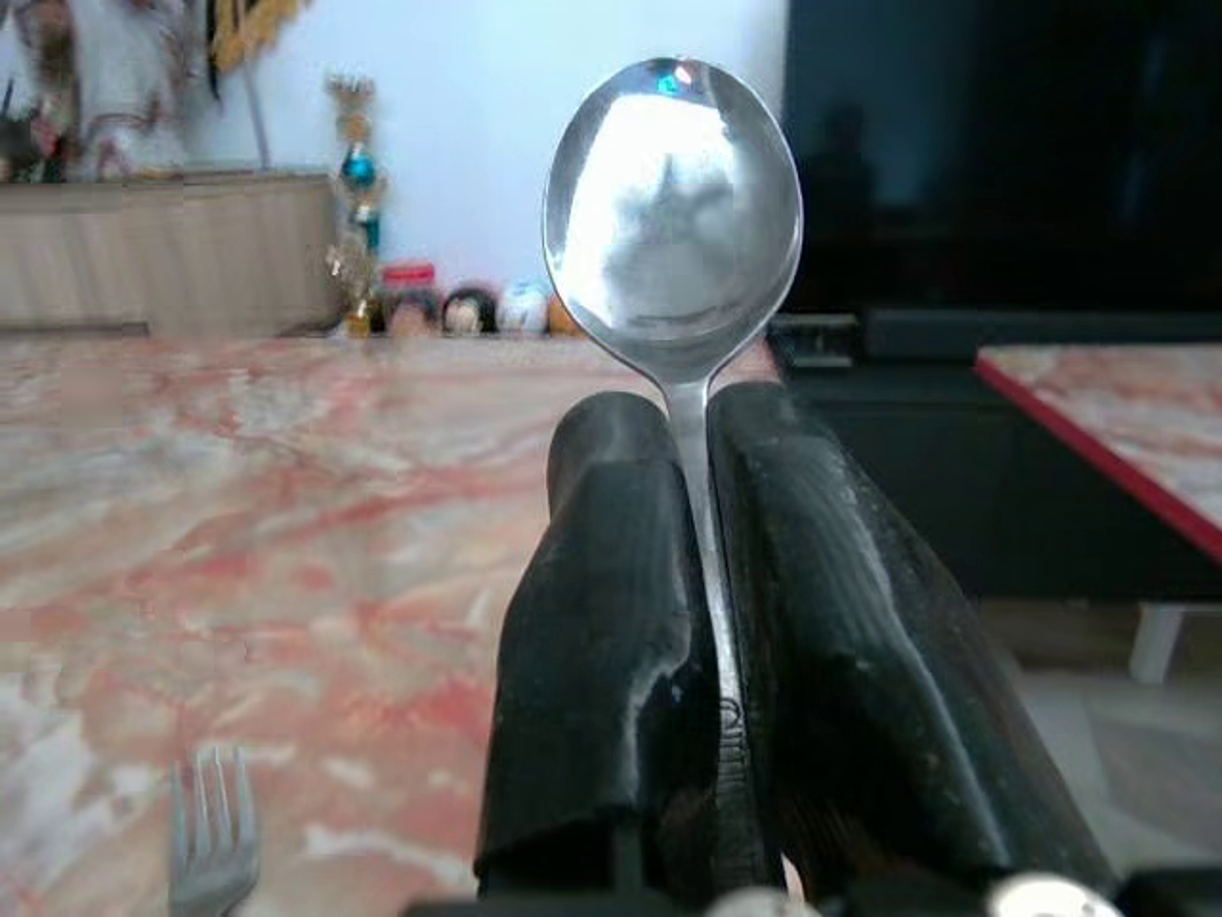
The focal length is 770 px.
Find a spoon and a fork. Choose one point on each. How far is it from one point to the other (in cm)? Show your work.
Spoon: at (673, 199), depth ≈ 11.5 cm
Fork: at (214, 868), depth ≈ 23.1 cm
Difference in the image plane ≈ 20.6 cm
Depth difference = 23.1 - 11.5 = 11.6 cm
Distance = sqrt(difference in the image plane^2 + depth difference^2) = sqrt(20.6^2 + 11.6^2) = 23.6 cm
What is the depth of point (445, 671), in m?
0.317
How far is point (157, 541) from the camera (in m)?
0.435
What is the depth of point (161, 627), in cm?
35.3
